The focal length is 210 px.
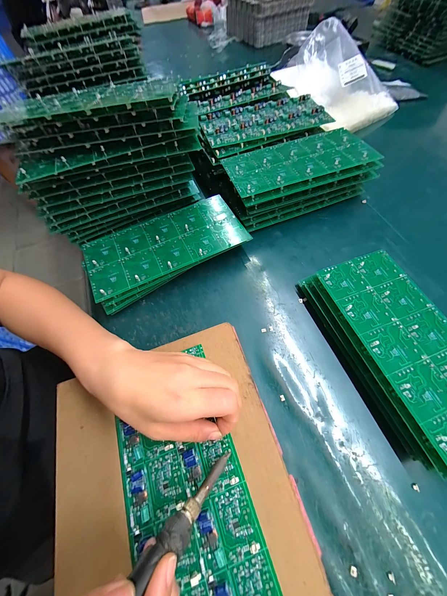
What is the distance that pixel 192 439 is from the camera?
0.186 meters

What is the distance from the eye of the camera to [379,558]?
19.1 cm

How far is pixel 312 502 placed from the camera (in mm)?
209

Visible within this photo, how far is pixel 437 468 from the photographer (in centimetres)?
19.3

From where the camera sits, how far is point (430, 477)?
0.699ft

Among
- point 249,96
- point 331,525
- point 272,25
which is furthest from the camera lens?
point 272,25

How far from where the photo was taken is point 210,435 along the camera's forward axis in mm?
191

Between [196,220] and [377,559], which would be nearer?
[377,559]

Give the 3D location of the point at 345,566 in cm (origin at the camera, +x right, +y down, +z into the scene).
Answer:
(10.8, 23.7, 18.9)

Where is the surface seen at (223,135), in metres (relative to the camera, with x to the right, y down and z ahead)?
(0.000, -0.287, 0.378)

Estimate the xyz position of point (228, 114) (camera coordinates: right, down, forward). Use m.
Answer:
(0.009, -0.349, 0.408)

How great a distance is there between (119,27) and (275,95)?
0.410 meters

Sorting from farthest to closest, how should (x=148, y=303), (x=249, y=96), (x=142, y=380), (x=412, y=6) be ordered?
(x=412, y=6), (x=249, y=96), (x=148, y=303), (x=142, y=380)

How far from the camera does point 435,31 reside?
1.953 ft

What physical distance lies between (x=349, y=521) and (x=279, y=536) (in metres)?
0.071

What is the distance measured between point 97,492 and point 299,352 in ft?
0.846

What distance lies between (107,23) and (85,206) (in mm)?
492

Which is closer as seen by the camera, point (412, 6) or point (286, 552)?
point (286, 552)

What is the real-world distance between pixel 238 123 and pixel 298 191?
0.188 meters

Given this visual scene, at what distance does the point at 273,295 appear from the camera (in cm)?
31.4

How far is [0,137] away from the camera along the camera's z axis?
41.41 inches

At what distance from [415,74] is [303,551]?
1.075 m

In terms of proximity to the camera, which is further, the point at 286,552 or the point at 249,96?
the point at 249,96
